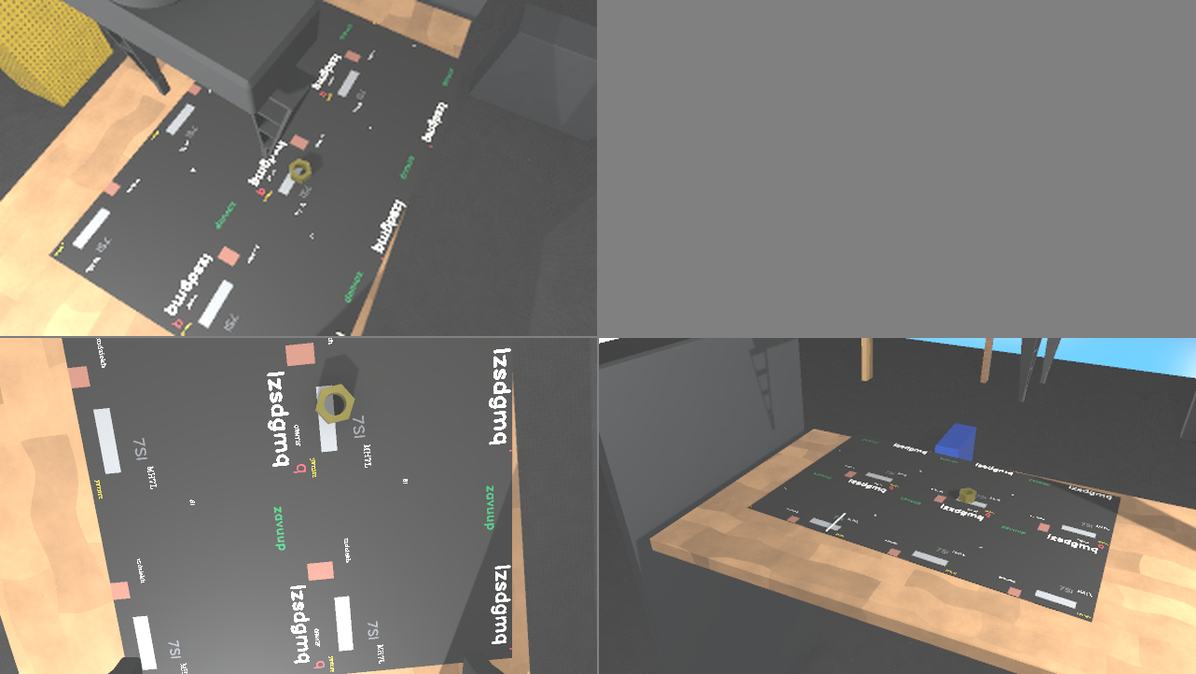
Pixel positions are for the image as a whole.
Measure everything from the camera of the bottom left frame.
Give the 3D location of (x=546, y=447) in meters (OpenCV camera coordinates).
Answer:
(0.786, -0.185, 1.188)

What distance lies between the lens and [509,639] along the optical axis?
0.407 m

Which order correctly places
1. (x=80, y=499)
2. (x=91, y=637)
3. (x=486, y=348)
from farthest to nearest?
(x=91, y=637), (x=80, y=499), (x=486, y=348)

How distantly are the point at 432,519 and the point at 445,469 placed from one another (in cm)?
5.1

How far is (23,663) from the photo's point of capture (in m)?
0.408

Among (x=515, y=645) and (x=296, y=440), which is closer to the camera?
(x=296, y=440)

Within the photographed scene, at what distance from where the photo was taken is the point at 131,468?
0.371 m

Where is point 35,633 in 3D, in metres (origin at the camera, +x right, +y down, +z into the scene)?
(-0.282, 0.137, 0.402)

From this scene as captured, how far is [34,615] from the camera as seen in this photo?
399 millimetres

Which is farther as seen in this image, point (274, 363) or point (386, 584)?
point (386, 584)

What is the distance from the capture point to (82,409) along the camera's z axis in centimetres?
36.1

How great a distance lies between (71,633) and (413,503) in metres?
0.388

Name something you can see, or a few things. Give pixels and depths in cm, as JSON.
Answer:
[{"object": "nut", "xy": [343, 395], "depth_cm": 34.5}]

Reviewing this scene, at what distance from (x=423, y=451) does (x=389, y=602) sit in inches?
6.36

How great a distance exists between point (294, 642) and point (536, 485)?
113.7cm

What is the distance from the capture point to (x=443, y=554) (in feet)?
1.278

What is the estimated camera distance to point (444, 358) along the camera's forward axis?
1.167 ft

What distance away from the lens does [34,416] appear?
363 millimetres
